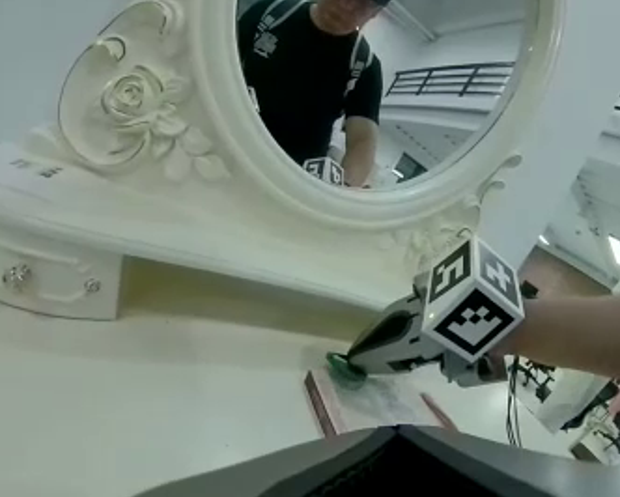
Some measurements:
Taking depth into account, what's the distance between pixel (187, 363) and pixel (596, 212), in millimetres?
4740 millimetres
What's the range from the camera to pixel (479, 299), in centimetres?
Looks like 18.8 centimetres.
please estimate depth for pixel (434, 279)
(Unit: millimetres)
252 millimetres or so.
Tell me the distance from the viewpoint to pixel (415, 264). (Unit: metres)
0.489 metres, roughly.
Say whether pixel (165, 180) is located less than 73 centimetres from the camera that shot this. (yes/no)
Yes
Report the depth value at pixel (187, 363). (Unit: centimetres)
Depth: 26.0 centimetres.
